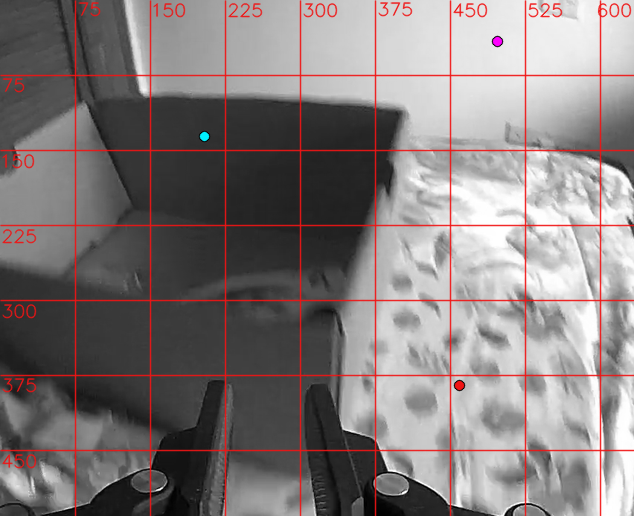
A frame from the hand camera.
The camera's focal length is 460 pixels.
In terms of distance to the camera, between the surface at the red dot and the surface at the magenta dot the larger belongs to the surface at the magenta dot.
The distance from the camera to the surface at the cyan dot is 15.1 inches.
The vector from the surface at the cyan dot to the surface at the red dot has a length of 11.3 inches.
